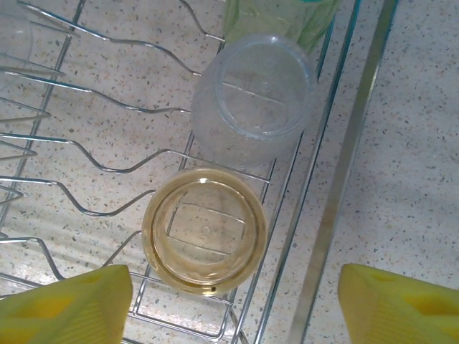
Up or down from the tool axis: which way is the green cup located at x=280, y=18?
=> It's up.
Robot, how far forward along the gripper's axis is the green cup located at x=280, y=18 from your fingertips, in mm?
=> Roughly 112 mm ahead of the tips.
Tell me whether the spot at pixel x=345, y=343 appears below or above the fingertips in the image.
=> The spot at pixel x=345, y=343 appears below the fingertips in the image.
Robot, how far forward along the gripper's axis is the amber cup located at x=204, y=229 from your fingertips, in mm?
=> Roughly 115 mm ahead of the tips.
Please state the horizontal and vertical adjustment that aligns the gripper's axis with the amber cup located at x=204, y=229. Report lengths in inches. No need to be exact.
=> Move 1 in left and 3 in down.
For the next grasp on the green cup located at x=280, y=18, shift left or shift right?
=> My answer: right.
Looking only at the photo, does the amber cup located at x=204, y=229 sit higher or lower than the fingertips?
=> The amber cup located at x=204, y=229 is higher in the photo.
